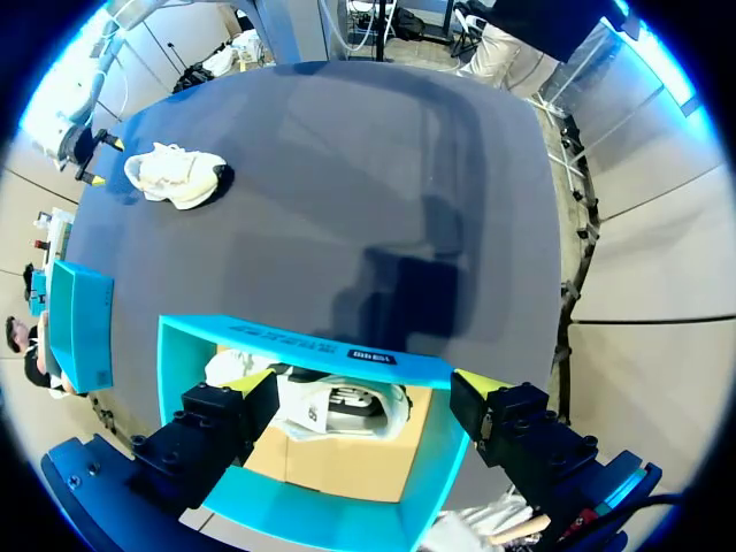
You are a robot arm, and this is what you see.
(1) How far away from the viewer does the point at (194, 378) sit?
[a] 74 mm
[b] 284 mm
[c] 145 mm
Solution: b
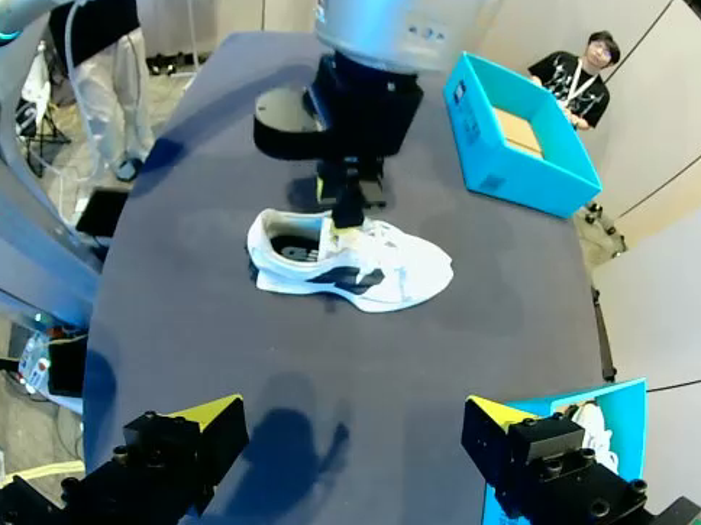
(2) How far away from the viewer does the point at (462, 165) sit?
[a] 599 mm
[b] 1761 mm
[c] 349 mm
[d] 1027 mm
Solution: a
